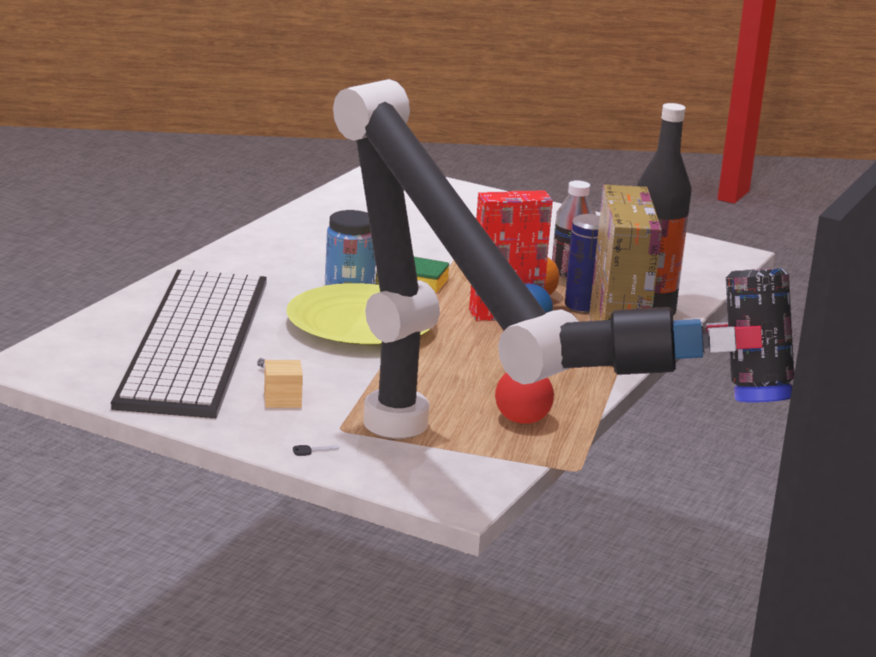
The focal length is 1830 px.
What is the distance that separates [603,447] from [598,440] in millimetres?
31

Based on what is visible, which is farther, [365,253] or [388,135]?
[365,253]

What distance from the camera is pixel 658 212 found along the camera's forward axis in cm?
252.9

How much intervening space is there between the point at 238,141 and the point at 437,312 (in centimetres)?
331.3

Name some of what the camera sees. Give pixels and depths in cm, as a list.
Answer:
- can [582, 263]: 256.0 cm
- jar [772, 315]: 177.0 cm

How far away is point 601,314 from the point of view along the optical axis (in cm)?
244.1

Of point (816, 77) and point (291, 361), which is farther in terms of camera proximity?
point (816, 77)

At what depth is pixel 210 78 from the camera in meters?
5.37

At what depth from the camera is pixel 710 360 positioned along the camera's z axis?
4162 millimetres

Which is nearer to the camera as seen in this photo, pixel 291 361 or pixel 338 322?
pixel 291 361

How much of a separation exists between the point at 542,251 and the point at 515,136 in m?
3.02

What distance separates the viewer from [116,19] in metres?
5.28

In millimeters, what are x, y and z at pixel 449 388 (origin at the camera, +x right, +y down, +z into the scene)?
(15, 77, 2340)

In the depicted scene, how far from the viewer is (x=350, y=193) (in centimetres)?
299.3

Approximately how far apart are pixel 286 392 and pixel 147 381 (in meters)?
0.17

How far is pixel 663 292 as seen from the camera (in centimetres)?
257.8

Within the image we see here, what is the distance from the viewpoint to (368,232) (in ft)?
8.45

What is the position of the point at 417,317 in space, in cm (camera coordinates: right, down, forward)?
(-2.4, -1.3, 215.1)
